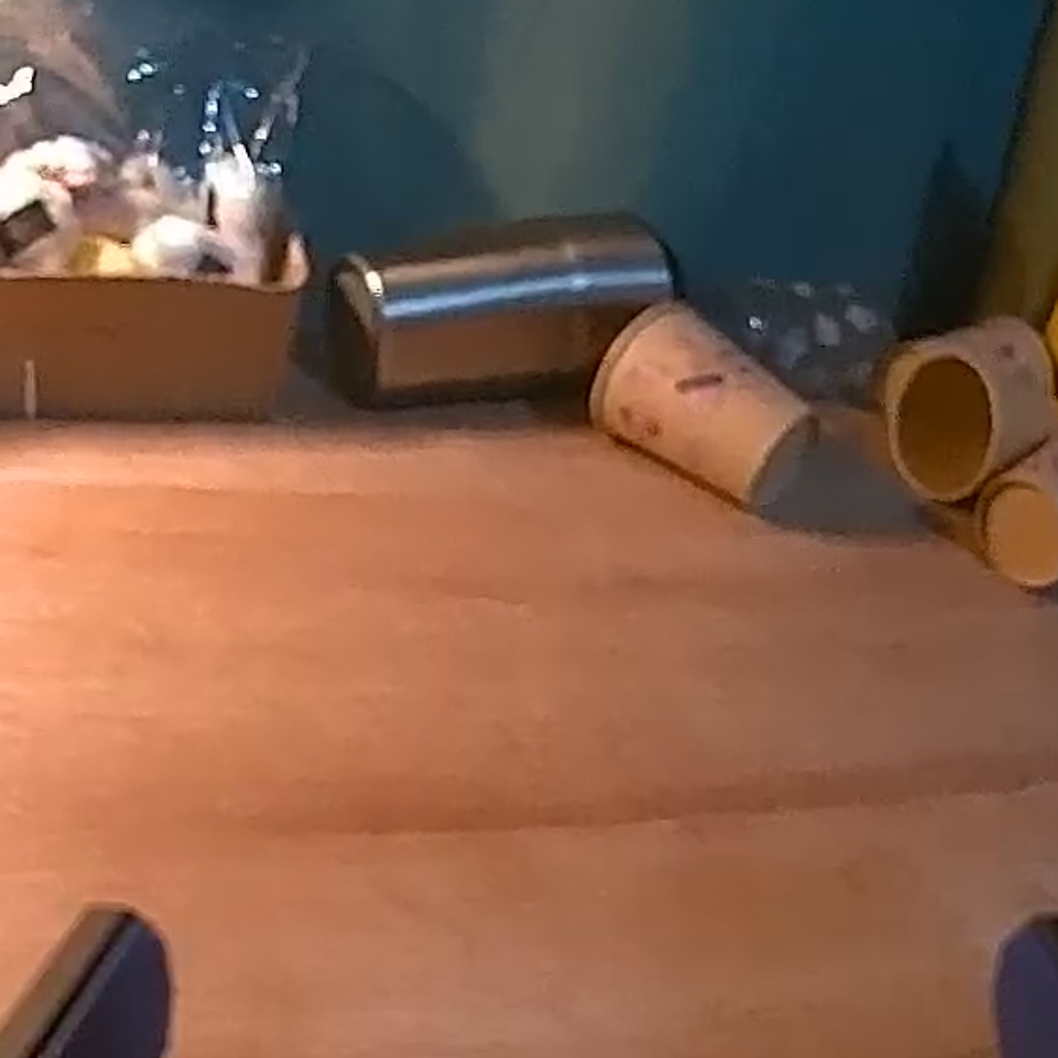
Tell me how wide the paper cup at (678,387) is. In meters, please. Something like 0.059m.
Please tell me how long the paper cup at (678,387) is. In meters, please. close to 0.094m
